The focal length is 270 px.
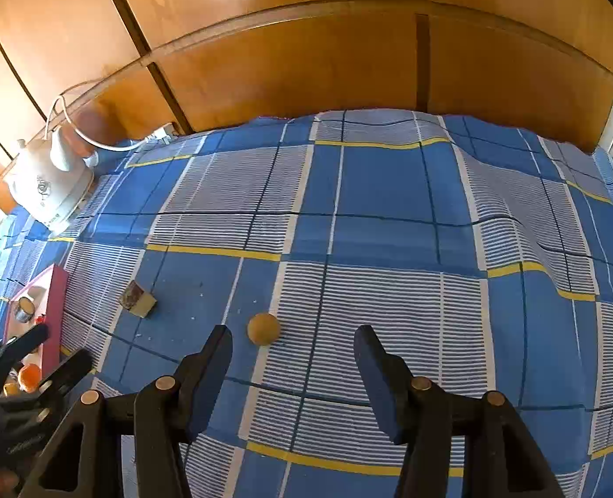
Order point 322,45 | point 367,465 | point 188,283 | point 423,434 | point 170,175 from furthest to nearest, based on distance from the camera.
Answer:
point 170,175 > point 322,45 > point 188,283 > point 367,465 > point 423,434

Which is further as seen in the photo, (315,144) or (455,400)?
(315,144)

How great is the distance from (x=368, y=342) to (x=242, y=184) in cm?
24.1

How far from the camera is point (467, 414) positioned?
0.061 meters

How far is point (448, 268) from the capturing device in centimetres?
19.7

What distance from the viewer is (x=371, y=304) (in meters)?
0.196

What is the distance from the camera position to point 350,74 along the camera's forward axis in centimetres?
30.3

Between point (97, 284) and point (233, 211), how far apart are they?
0.651 feet

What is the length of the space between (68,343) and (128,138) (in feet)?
1.331

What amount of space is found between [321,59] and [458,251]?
283mm

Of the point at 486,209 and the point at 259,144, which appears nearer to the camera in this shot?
the point at 486,209

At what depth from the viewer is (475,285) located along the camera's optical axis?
0.609ft

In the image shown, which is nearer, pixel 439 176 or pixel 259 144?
pixel 439 176

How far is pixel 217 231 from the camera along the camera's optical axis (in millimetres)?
260

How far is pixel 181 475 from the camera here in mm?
40

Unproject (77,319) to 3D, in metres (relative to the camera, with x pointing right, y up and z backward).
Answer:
(-0.277, -0.083, -0.232)

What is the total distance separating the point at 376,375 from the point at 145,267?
26.2cm

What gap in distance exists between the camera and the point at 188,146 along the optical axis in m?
0.366

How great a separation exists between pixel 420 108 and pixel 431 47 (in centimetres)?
9.8

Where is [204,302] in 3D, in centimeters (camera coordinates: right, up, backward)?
(-8.9, -4.6, -22.1)

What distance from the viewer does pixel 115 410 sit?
57mm

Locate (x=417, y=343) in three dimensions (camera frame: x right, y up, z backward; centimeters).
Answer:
(8.0, -6.6, -17.2)

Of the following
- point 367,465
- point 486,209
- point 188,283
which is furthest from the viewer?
point 188,283
